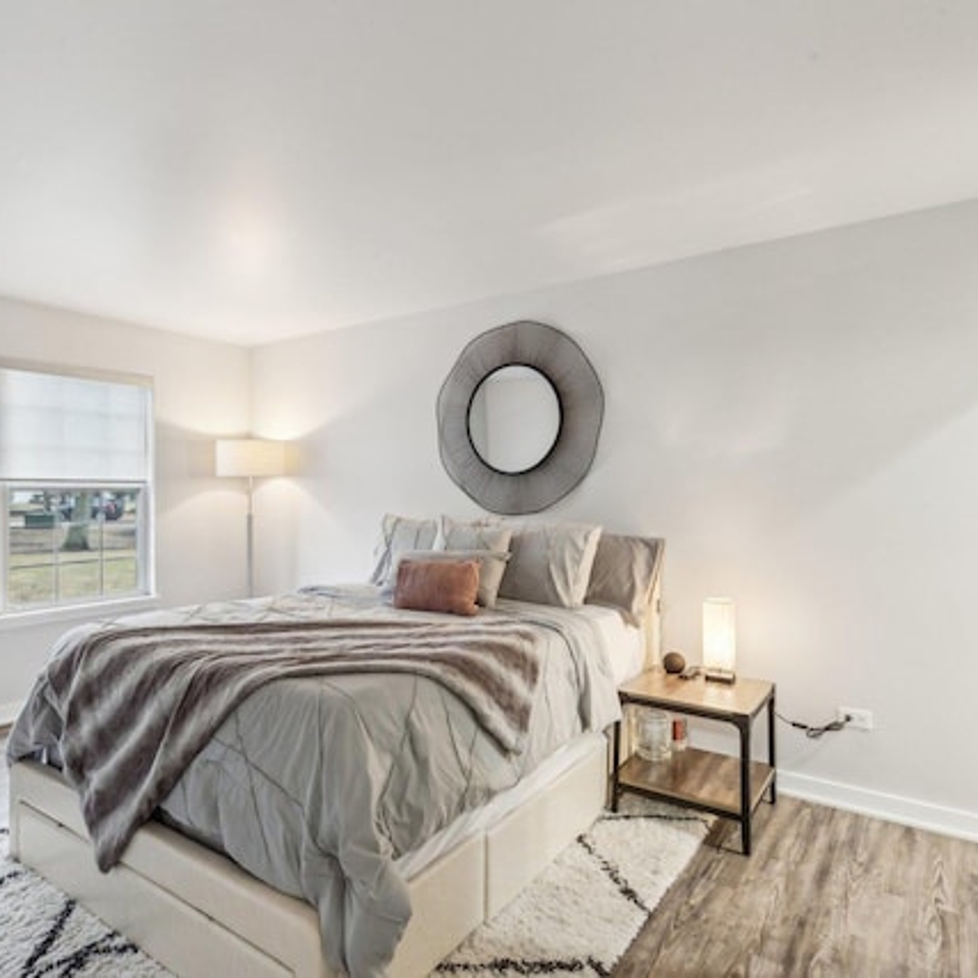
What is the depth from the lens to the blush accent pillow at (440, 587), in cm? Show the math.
Edge pixels: (393, 587), (478, 587)
Physical span across the line of sight: about 37.7 cm
Apparent span = 478 - 393 = 85 px
Focal length: about 690 px
Depth = focal length * physical span / apparent span = 690 * 37.7 / 85 = 306.0 cm
